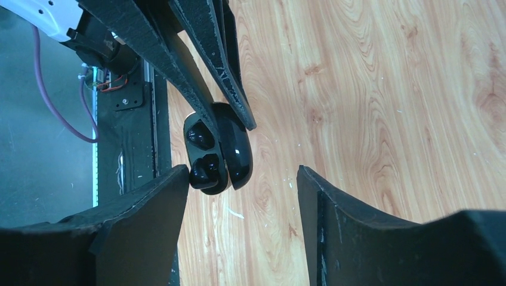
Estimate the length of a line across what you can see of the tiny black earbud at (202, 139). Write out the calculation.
True size ≈ 1.7 cm
Edges: (191, 127), (210, 148)
Apparent size = sqrt((210 - 191)^2 + (148 - 127)^2) = 28 px
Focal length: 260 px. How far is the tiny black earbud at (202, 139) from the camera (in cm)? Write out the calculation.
Distance from the camera = focal length * true size / apparent size = 260 * 1.7 / 28 = 15.8 cm
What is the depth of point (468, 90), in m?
0.413
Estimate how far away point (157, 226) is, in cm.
10.2
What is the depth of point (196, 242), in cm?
44.6
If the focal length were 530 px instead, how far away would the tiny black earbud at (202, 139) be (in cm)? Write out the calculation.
Distance from the camera = focal length * true size / apparent size = 530 * 1.7 / 28 = 32.2 cm
